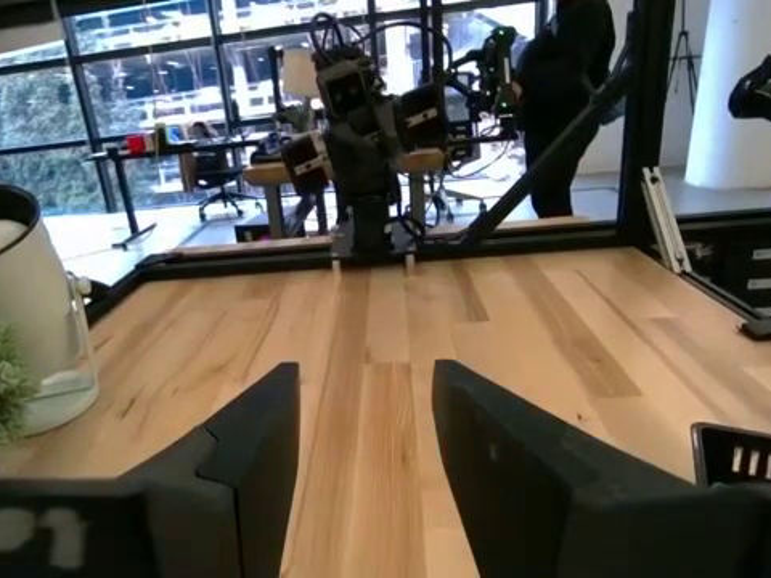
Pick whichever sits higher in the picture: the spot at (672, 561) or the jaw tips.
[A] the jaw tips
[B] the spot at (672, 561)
[A] the jaw tips
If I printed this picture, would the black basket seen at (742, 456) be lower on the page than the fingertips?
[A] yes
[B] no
[A] yes
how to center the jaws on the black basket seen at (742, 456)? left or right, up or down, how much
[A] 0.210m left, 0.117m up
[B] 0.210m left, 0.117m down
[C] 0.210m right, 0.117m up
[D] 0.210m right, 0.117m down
[D] 0.210m right, 0.117m down
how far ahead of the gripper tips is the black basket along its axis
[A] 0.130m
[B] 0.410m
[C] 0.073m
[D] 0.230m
[A] 0.130m
